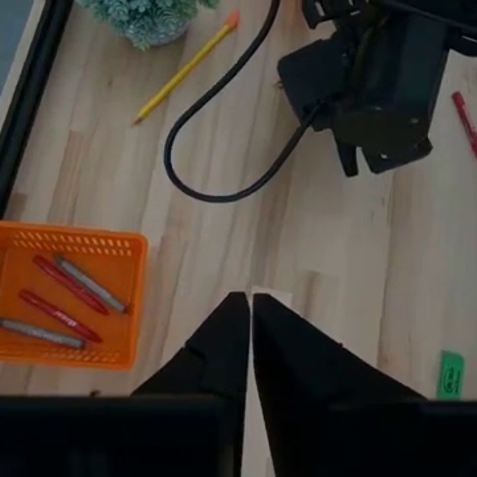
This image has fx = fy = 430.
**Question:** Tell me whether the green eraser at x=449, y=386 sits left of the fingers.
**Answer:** no

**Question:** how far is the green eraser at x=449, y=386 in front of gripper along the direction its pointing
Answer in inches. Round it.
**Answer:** roughly 10 in

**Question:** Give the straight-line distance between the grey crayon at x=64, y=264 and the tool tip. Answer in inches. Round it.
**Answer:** roughly 13 in

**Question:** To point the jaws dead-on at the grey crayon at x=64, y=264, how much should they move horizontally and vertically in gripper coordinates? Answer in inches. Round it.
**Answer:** left 6 in, then down 4 in

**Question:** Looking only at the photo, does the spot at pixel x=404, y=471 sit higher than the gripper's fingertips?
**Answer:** no

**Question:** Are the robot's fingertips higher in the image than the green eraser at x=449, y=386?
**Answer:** yes

